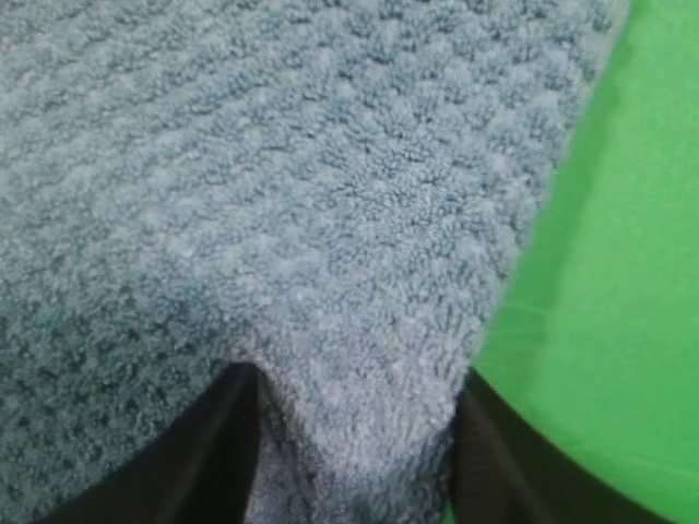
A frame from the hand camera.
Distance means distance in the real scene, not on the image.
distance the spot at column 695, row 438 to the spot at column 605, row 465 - 2.9 centimeters.
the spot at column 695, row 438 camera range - 20.4 centimeters.
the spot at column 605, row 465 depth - 20.5 centimeters.
